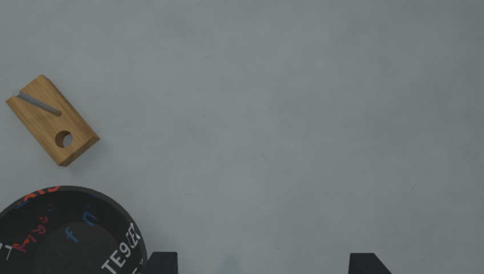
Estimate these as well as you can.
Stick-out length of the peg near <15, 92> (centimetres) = 4.9
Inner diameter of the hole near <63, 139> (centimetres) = 1.3
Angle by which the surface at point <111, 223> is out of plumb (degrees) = 46
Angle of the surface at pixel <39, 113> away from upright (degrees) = 90
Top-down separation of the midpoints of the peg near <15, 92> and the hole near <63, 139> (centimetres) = 2.0
